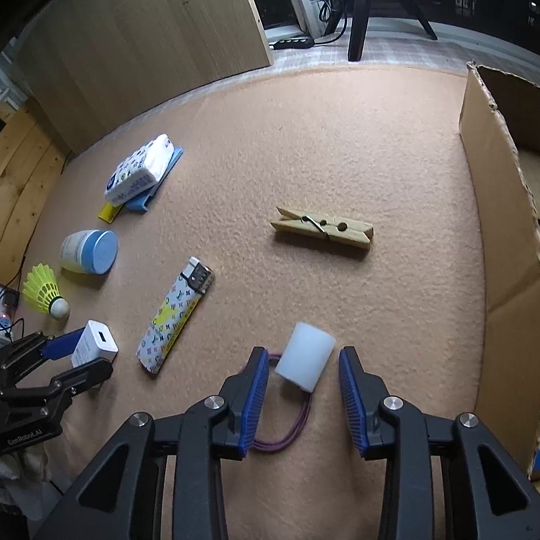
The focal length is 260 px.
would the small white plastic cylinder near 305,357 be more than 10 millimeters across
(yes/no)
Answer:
Yes.
